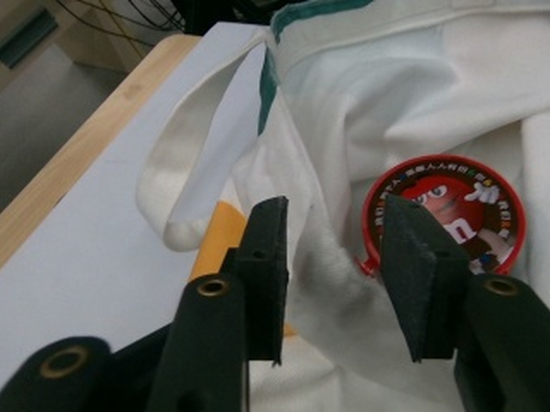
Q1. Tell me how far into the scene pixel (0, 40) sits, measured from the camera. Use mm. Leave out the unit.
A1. 1128

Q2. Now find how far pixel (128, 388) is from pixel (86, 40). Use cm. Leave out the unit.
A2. 178.7

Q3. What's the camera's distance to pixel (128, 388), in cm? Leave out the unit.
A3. 6.2

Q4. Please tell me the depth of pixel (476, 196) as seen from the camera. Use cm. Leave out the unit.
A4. 14.8

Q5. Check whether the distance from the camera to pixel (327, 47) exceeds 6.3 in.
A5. yes

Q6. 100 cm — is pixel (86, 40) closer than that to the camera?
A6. no

